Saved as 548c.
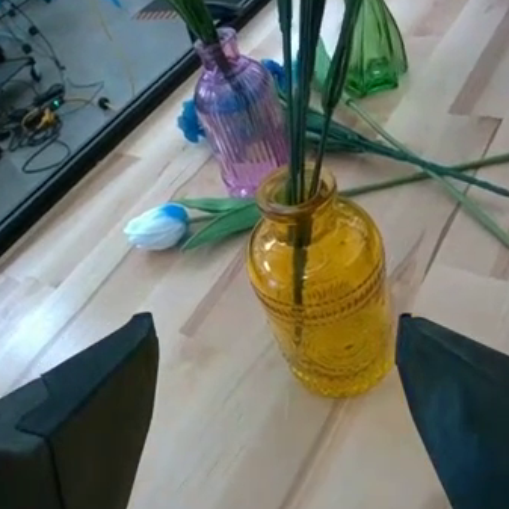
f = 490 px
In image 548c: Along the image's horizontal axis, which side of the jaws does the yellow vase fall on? right
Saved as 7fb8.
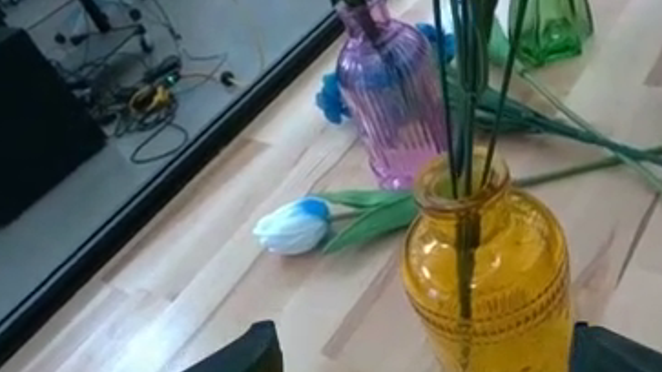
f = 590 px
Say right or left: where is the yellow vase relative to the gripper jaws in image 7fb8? right
